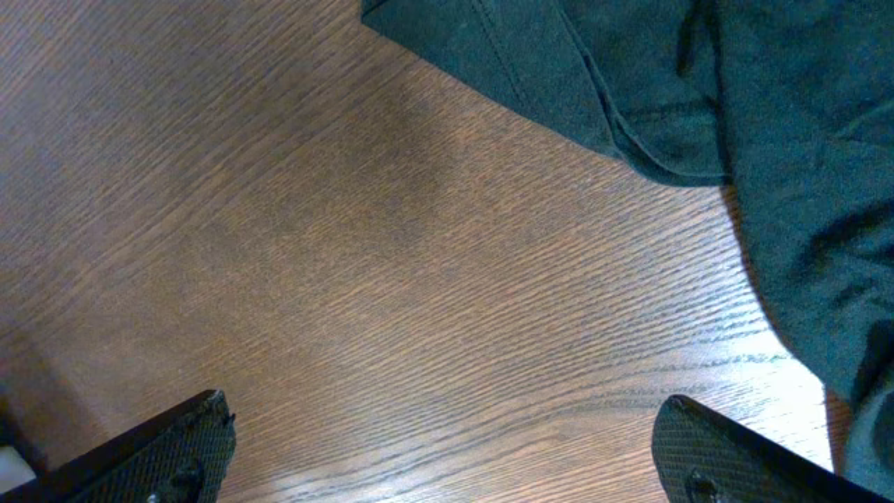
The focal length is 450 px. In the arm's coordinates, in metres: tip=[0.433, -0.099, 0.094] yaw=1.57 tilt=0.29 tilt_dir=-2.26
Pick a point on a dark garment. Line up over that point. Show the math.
Dark garment: at (724, 91)
Where the gripper would land: (499, 276)
Offset right in the image ≈ 0.074 m
Offset up in the image ≈ 0.072 m
Image right, in the arm's axes = (cos(yaw), sin(yaw)) = (cos(1.57), sin(1.57)) = (0.001, 1.000)
Image up, in the arm's axes = (-sin(yaw), cos(yaw)) = (-1.000, 0.001)
Move = offset right · image right + offset up · image up = 0.074 · (0.001, 1.000) + 0.072 · (-1.000, 0.001) = (-0.072, 0.074) m
New position = tip + move = (0.433, -0.099) + (-0.072, 0.074) = (0.361, -0.025) m
Length of the move = √((-0.072)² + 0.074²) = 0.103 m
Lined up before the move (within 0.02 m)? 0.103 ≥ 0.02, so no
